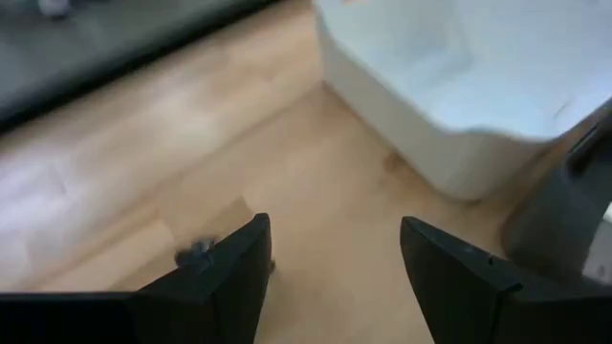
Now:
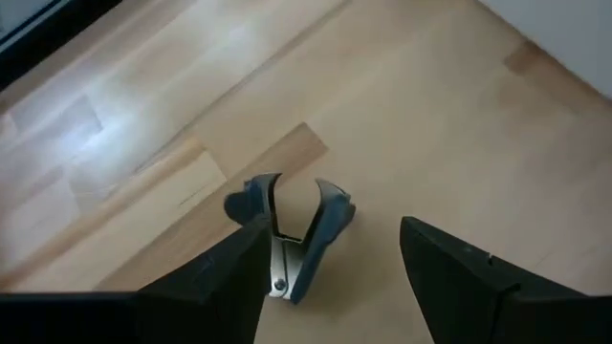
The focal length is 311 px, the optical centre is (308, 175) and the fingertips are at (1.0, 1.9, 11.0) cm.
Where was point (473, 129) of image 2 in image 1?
[361, 208]
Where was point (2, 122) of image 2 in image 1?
out of view
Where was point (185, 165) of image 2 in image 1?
[140, 228]
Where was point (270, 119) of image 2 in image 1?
[215, 192]
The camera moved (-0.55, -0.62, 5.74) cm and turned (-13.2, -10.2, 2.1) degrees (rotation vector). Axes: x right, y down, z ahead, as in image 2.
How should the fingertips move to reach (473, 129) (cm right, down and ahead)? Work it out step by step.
In image 1: (361, 208)
Lens distortion: small
Corrected for the turn = (361, 208) rotated by (13.2, 10.2, -2.1) degrees = (421, 133)
Parallax in x = 421 - 473 = -52 px
Pixels from centre = 421 - 308 = 113 px
Depth = (focal length * move right - pixels from centre * move ahead) / parallax = (311 * (-0.55) - 113 * 5.74) / (-52) = (-171.05 - 648.62) / (-52) = -819.67 / (-52) = 15.8 cm
Right of the camera = (x - centre x) * depth / focal length = (473 - 308) * 15.8 / 311 = 8.4 cm
Down from the camera = (y - centre y) * depth / focal length = (129 - 175) * 15.8 / 311 = -2.3 cm
Offset = (right, down, depth) - fingertips = (8.4, -2.3, 15.8) - (1.0, 1.9, 11.0) = (7.4, -4.2, 4.8) cm
Between the fingers? no
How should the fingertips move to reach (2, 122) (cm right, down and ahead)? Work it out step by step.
In image 1: out of view, so can't triangulate
Depth by eye ≈ 21.4 cm
Right of the camera ≈ -21.3 cm
Down from the camera ≈ -3.7 cm
Offset = (right, down, depth) - fingertips = (-21.3, -3.7, 21.4) - (1.0, 1.9, 11.0) = (-22.3, -5.6, 10.4) cm
Between the fingers? no
